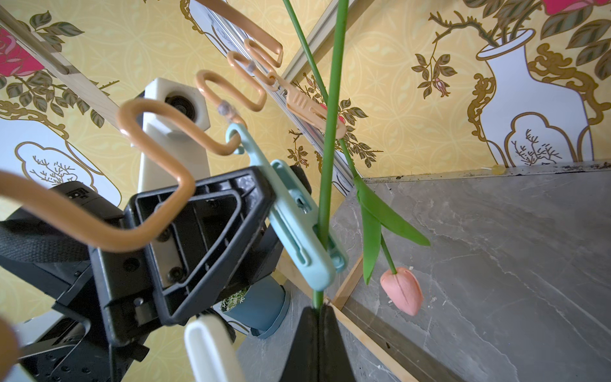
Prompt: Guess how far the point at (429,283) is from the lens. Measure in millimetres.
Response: I'd say 353 millimetres.

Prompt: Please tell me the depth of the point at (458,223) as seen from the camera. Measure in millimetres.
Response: Looks like 394 millimetres.

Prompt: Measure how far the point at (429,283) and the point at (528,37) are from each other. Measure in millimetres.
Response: Close to 357 millimetres.

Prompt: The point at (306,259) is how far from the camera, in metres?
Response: 0.090 metres from the camera.

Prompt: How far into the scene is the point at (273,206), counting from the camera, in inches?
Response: Close to 3.8 inches.

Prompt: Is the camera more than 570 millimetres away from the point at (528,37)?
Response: no

